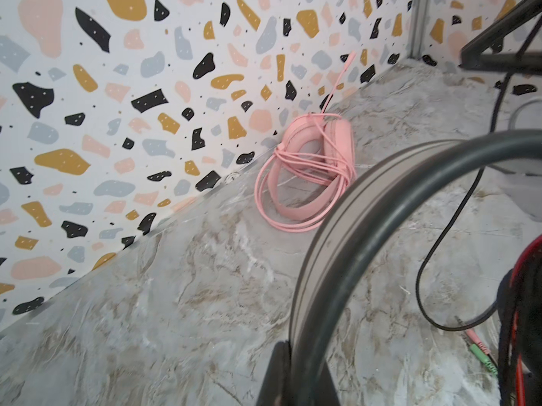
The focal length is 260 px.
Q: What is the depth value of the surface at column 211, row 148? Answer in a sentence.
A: Along the camera's viewing axis, the surface at column 211, row 148 is 57.7 cm out.
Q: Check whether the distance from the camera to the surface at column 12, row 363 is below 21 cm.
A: no
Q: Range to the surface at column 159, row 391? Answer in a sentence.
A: From the lens, the surface at column 159, row 391 is about 38.4 cm away.
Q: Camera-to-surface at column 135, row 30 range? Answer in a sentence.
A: Judging by eye, the surface at column 135, row 30 is 41.5 cm from the camera.
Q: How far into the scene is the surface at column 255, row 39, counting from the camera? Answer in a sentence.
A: Seen from the camera, the surface at column 255, row 39 lies at a depth of 50.4 cm.
